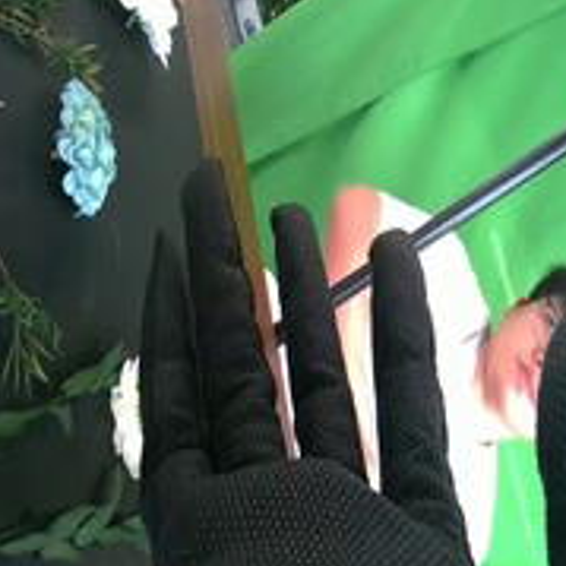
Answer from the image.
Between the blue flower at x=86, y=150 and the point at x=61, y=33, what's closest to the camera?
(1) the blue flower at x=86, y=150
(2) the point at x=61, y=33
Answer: 1
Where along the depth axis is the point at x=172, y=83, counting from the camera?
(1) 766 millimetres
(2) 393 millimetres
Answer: 2
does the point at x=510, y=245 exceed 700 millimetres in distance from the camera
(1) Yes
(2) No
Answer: 1
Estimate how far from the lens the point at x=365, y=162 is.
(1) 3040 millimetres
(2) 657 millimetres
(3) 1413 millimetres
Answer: 3
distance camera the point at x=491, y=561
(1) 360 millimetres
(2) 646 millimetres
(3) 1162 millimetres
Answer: 3
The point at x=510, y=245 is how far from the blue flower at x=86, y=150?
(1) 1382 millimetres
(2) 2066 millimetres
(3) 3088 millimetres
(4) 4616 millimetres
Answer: 1
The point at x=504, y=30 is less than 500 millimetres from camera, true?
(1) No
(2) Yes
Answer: 1
